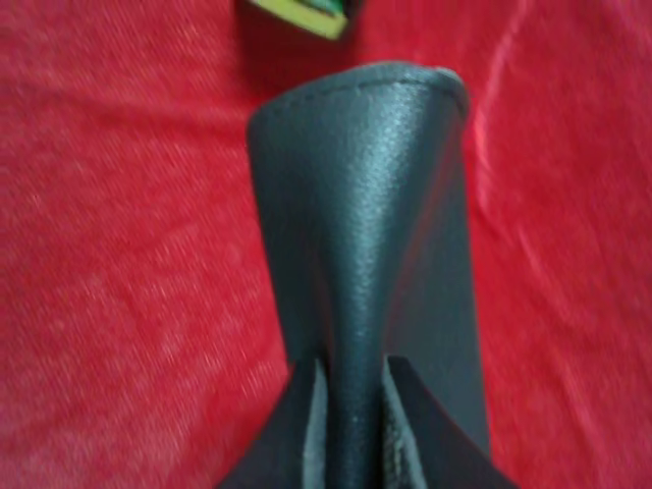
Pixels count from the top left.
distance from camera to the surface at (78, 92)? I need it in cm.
30.9 cm

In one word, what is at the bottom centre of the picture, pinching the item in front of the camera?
Gripper

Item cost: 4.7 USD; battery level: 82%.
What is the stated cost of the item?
The stated cost of the item is 4.7 USD.

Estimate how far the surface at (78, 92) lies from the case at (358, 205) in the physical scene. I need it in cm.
24.6 cm

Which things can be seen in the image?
A dark leather-like item, red fabric, gripper fingers, and a partly visible yellow-and-green object.

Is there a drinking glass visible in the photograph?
No, there is no drinking glass visible in the photograph.

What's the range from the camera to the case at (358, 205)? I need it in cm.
11.0 cm

